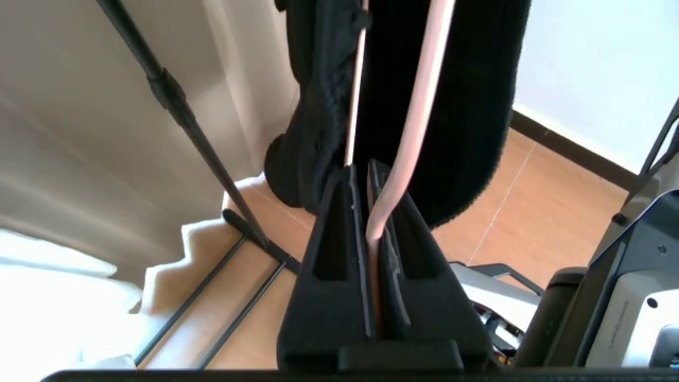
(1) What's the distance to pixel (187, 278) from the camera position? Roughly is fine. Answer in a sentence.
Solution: The scene depth at pixel (187, 278) is 46 in.
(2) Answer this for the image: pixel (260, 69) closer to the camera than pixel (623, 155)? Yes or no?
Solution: Yes
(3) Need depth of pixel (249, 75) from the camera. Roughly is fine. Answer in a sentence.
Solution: Pixel (249, 75) sits 36 in from the camera.
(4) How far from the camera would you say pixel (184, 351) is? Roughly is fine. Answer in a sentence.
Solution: The picture puts pixel (184, 351) at a depth of 42 in.
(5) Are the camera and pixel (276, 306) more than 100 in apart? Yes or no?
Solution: No
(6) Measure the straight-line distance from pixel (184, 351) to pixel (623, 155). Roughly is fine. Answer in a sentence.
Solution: distance from pixel (184, 351) to pixel (623, 155) is roughly 63 in
